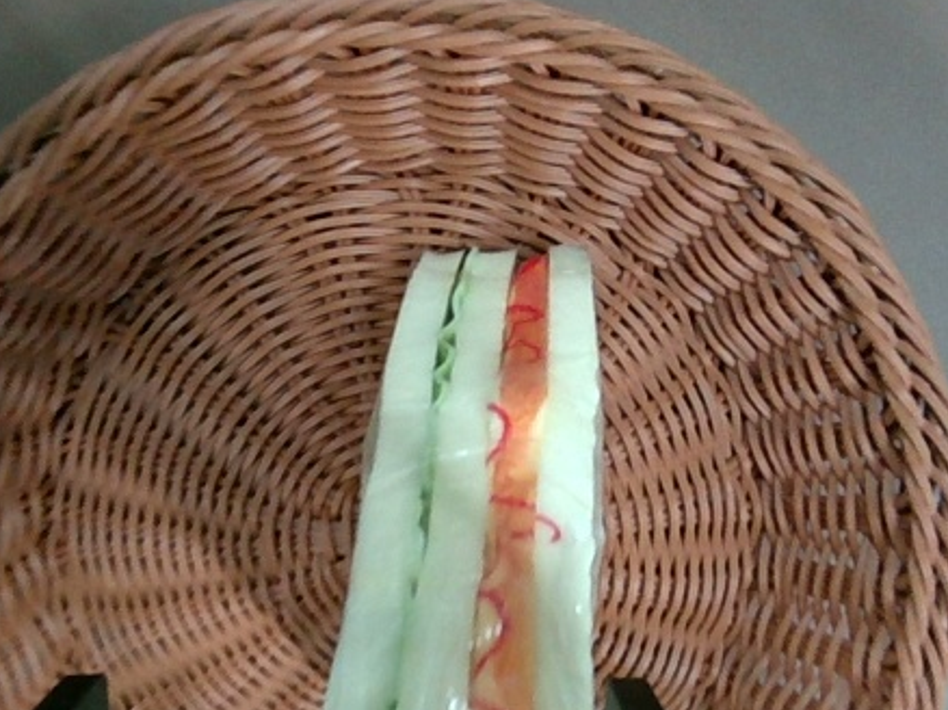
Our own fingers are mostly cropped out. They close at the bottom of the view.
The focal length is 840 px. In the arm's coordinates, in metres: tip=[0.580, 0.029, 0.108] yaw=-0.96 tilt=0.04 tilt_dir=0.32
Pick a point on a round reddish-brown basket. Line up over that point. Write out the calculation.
Round reddish-brown basket: at (113, 377)
Where the gripper would land: (363, 689)
Gap right in the picture ~ -0.079 m
Gap up in the picture ~ 0.054 m
Picture right, in the arm's axes = (cos(yaw), sin(yaw)) = (cos(-0.96), sin(-0.96)) = (0.574, -0.819)
Picture up, in the arm's axes = (-sin(yaw), cos(yaw)) = (0.819, 0.574)
Move = gap right * picture right + gap up * picture up = -0.079 * (0.574, -0.819) + 0.054 * (0.819, 0.574) = (-0.001, 0.096) m
Target = tip + move = (0.580, 0.029) + (-0.001, 0.096) = (0.579, 0.125) m
Distance to move = sqrt((-0.001)**2 + 0.096**2) = 0.096 m
Already lined up (within 0.02 m)? 0.096 >= 0.02, so no
